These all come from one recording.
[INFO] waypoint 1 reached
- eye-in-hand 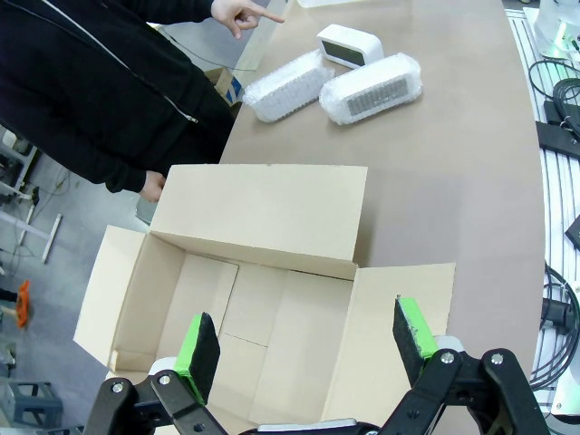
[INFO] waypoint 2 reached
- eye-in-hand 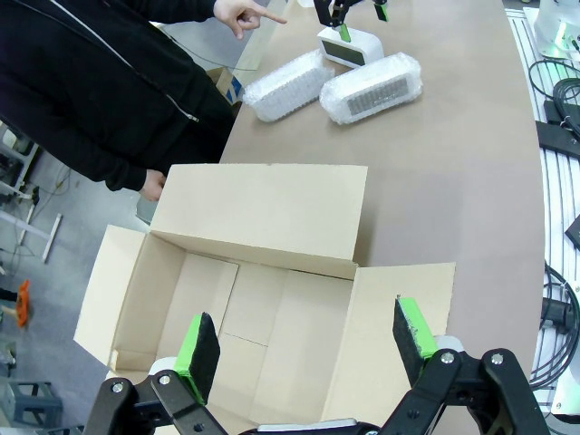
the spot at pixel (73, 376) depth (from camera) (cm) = 188.1
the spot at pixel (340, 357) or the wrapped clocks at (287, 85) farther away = wrapped clocks at (287, 85)
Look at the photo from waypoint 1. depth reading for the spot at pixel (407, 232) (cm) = 45.5
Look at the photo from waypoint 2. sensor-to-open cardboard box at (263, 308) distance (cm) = 49.5
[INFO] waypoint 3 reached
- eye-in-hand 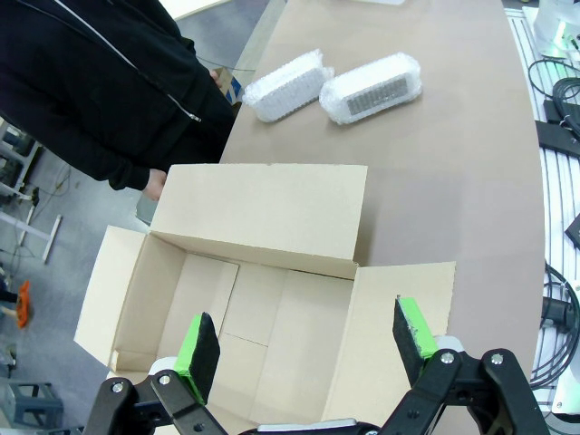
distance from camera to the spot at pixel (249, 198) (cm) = 44.9
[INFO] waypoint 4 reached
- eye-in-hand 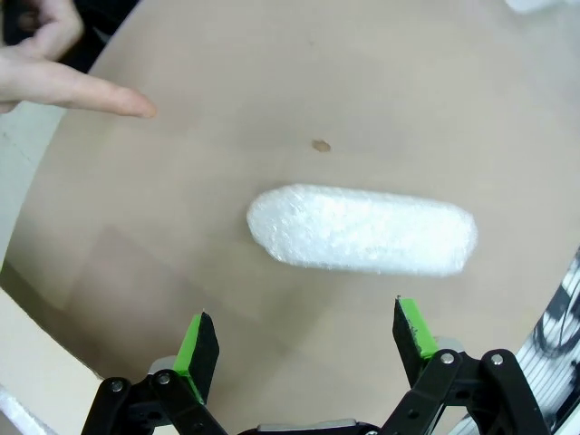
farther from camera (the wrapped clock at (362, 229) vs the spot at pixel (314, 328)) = spot at pixel (314, 328)
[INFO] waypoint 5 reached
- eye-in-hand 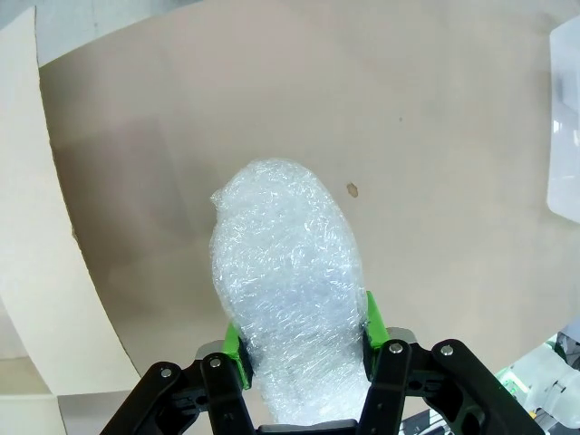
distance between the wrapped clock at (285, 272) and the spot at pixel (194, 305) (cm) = 26.2
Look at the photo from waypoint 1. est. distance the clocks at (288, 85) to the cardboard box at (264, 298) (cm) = 37.6
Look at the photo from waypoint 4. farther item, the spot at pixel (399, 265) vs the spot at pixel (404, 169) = spot at pixel (404, 169)
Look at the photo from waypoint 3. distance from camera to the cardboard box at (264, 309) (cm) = 49.4
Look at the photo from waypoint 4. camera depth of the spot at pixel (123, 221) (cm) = 29.0
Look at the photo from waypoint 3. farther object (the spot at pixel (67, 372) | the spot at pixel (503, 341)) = spot at pixel (67, 372)
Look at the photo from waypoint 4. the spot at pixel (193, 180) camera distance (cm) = 28.8
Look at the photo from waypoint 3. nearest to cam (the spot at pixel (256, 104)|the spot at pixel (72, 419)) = spot at pixel (256, 104)
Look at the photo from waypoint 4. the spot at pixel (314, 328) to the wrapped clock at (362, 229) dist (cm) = 13.7
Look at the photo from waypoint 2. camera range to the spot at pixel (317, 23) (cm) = 71.8
